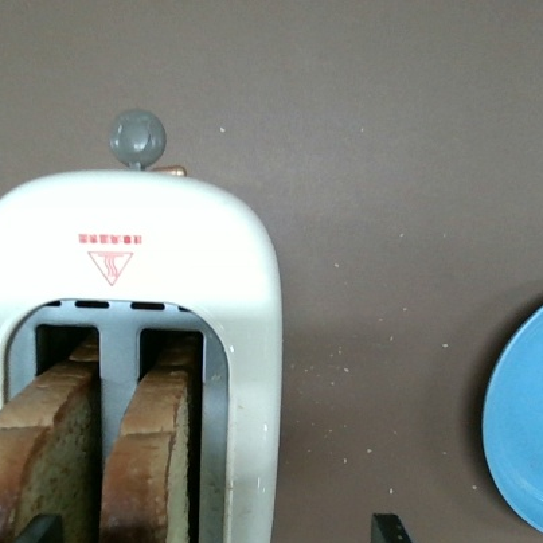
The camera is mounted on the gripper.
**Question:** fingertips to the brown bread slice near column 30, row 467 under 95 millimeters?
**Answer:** Yes.

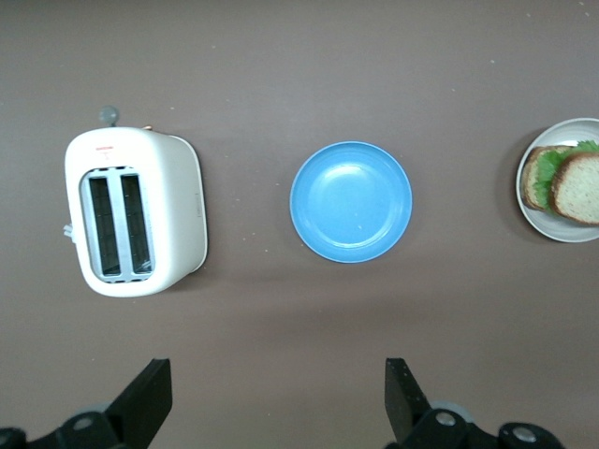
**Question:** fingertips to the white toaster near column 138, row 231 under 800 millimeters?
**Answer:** Yes.

